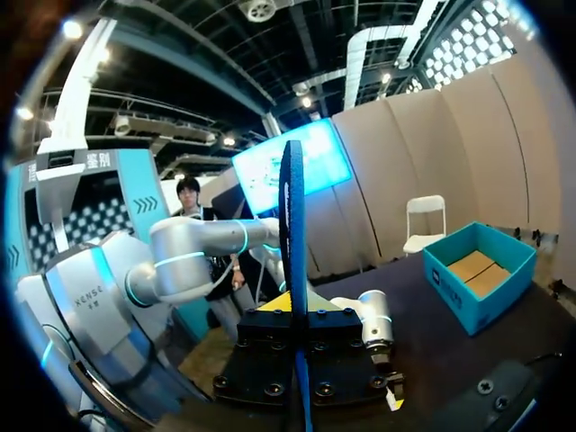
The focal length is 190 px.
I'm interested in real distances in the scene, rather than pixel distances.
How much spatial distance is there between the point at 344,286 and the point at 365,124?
1643 mm

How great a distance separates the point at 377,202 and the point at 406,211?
1.158 ft

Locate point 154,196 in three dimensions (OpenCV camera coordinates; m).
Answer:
(-2.000, -0.338, 2.012)

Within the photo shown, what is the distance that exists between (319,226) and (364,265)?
0.717m

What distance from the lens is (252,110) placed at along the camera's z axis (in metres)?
3.893

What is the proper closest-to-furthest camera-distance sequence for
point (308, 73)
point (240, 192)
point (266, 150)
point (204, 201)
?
1. point (266, 150)
2. point (240, 192)
3. point (204, 201)
4. point (308, 73)

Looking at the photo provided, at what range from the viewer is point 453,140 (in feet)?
4.902

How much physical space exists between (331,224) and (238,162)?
48.34 inches

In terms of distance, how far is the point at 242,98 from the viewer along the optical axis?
3.455m

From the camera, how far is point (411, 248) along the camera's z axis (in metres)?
1.531

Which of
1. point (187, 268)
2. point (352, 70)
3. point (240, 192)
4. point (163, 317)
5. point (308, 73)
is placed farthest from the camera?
point (308, 73)

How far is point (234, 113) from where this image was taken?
4.130 metres

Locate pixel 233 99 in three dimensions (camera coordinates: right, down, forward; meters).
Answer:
(-1.509, -2.741, 3.431)

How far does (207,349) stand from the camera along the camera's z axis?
1706 mm

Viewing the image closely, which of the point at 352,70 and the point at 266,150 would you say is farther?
the point at 352,70

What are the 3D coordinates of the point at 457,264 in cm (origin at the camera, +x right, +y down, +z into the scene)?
(65.2, 17.8, 57.3)

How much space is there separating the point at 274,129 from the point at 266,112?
51.5 cm

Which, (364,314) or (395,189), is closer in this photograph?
(364,314)

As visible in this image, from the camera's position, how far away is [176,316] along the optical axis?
177.0cm

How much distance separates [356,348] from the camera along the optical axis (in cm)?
6.6

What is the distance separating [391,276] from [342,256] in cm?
152.0

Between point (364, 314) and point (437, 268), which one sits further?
point (437, 268)

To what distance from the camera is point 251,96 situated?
3.725m
